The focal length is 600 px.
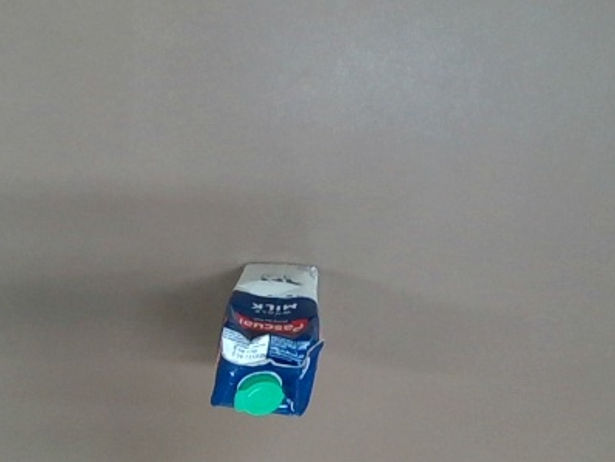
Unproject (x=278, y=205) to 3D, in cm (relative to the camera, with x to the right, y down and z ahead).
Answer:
(-3.0, -2.4, 59.3)

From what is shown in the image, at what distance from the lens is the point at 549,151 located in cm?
59.4

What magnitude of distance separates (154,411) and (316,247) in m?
0.249

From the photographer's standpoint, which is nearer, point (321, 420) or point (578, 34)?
point (578, 34)

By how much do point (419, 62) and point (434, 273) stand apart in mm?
205

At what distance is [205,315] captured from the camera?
24.00 inches

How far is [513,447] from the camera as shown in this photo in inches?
25.53

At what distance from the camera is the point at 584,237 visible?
61.1 cm

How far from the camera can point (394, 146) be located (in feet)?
1.928

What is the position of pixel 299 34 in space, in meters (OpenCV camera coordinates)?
(-0.008, -0.181, 0.567)

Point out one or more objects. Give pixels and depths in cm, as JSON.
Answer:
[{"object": "milk", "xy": [271, 340], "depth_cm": 41.1}]

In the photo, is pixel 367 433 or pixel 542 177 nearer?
pixel 542 177

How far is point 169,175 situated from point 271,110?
0.117 m

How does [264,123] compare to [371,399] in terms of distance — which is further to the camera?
[371,399]

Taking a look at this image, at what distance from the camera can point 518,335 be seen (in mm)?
626

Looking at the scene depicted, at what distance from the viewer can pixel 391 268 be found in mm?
608

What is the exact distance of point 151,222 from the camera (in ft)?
1.938

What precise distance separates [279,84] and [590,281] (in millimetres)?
371
